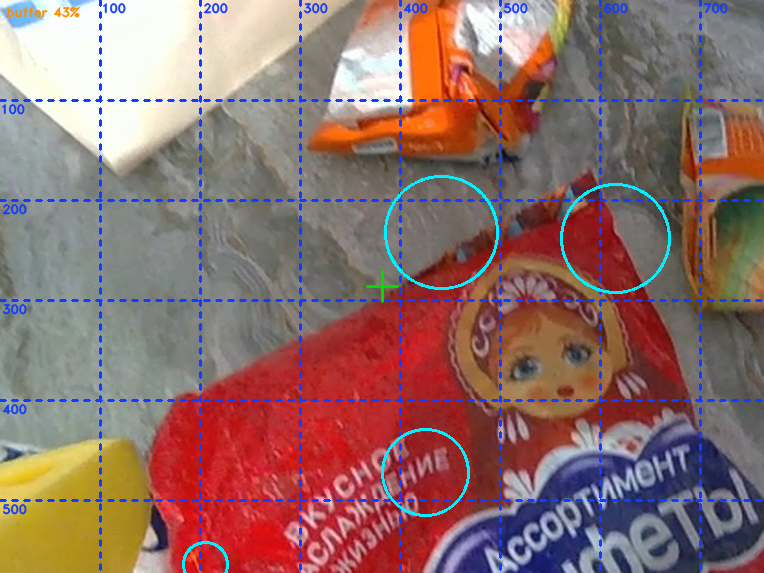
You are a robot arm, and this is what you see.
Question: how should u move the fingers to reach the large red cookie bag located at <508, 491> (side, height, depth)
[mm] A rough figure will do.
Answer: 5 millimeters right; 117 millimeters down; 103 millimeters forward.

